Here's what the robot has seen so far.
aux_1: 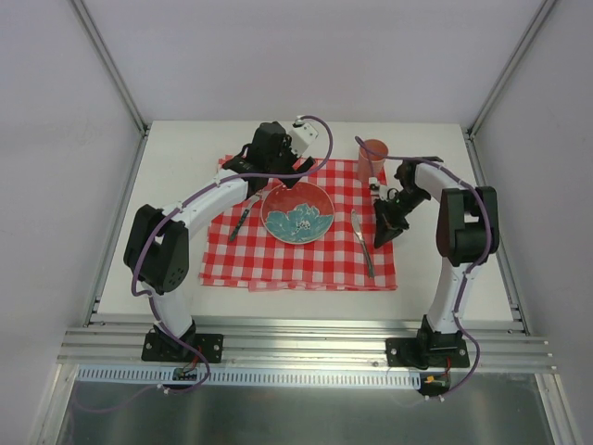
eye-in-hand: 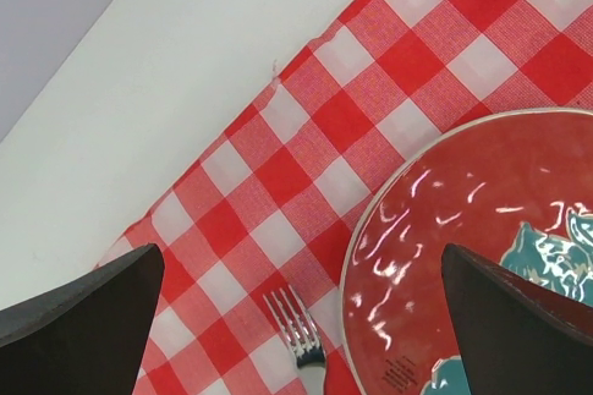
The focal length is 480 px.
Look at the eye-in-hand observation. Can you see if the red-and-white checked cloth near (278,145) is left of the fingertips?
Yes
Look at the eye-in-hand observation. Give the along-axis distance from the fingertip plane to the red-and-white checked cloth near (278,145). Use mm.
About 158 mm.
